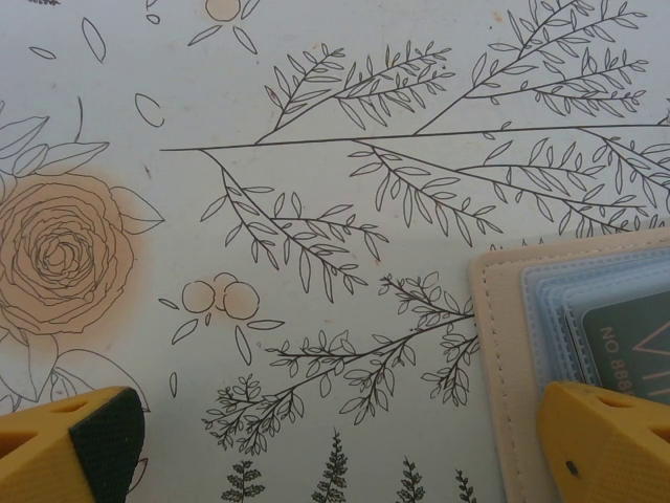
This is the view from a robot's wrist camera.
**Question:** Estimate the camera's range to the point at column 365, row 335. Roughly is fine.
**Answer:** That's 4 inches.

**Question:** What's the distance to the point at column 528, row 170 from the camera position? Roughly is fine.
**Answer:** 4 inches from the camera.

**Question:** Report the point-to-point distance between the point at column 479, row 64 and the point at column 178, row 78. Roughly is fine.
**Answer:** The distance is about 3 inches.

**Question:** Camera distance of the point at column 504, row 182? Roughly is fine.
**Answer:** Maybe 4 inches.

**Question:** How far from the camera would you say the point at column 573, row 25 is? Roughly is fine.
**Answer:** Approximately 4 inches.

